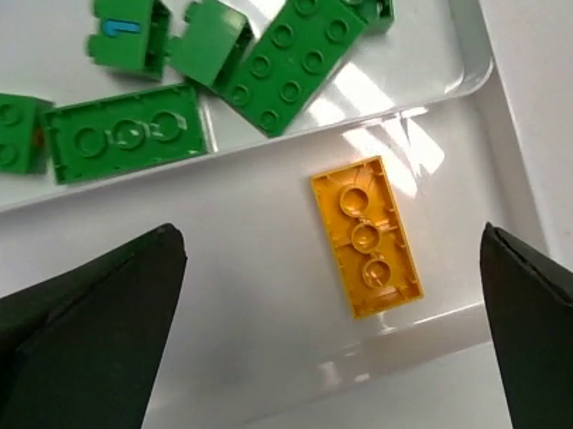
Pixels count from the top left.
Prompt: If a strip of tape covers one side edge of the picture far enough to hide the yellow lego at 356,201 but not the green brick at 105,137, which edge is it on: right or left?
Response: right

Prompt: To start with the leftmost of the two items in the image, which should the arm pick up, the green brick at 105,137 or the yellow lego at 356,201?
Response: the green brick

